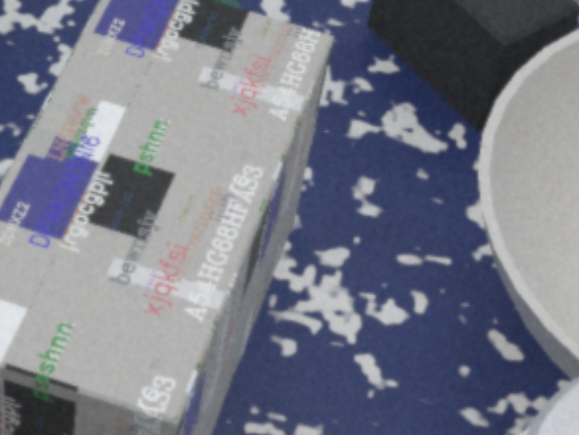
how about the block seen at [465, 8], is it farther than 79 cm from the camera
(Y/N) N
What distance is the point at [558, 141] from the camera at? 52.4 cm
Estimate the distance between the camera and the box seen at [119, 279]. 40.7 cm
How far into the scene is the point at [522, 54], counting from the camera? 53.9 cm
